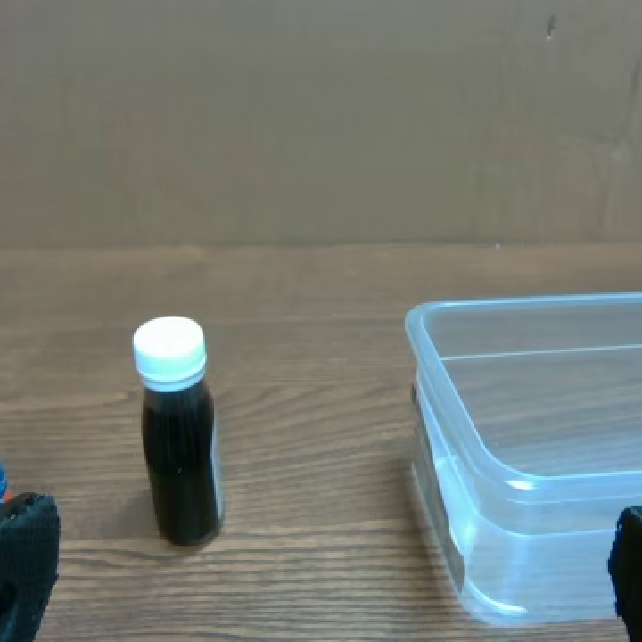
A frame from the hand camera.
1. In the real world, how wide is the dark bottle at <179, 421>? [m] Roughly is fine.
0.03 meters wide.
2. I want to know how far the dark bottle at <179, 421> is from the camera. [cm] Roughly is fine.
Estimated at 25 centimeters.
